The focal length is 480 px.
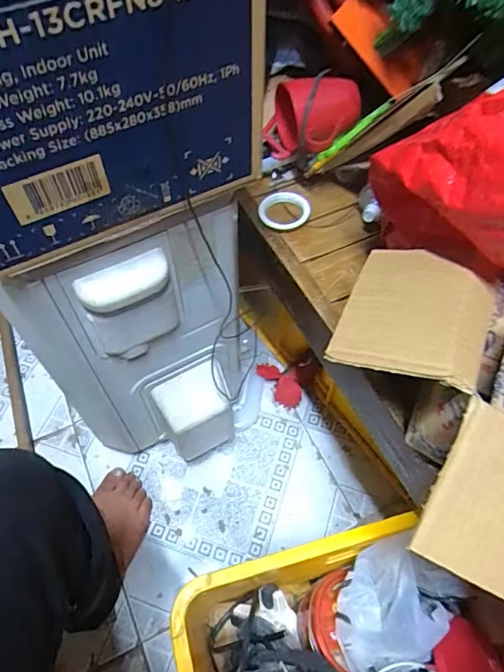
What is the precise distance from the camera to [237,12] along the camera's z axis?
355mm

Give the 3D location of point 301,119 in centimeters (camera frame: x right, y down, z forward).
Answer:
(6.6, -29.1, 64.9)

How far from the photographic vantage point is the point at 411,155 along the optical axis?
438mm

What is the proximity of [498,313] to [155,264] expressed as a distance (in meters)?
0.34

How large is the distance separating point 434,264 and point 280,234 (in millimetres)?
266

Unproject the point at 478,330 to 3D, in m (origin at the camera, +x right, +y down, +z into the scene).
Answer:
(0.190, -0.005, 0.406)

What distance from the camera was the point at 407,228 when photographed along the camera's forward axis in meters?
0.55

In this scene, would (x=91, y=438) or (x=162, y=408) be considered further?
(x=91, y=438)

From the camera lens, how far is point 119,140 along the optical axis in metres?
0.38

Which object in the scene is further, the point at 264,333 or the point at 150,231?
the point at 264,333

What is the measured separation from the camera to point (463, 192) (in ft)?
1.27

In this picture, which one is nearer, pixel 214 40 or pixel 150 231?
pixel 214 40

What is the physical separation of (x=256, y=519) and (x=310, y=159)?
1.966 ft

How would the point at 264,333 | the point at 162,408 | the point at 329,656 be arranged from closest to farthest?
the point at 329,656 → the point at 162,408 → the point at 264,333

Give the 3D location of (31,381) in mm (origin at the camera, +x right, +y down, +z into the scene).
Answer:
(-451, 93, 993)

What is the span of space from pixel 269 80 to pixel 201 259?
1.272ft

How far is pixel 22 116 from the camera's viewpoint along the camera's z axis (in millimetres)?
331

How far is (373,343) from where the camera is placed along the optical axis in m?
0.42

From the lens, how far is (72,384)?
2.252 feet

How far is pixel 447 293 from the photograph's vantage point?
16.74 inches

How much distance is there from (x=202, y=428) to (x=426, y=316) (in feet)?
1.48

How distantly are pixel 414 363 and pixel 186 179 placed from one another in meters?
0.26

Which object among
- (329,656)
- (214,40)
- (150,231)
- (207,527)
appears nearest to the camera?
(214,40)
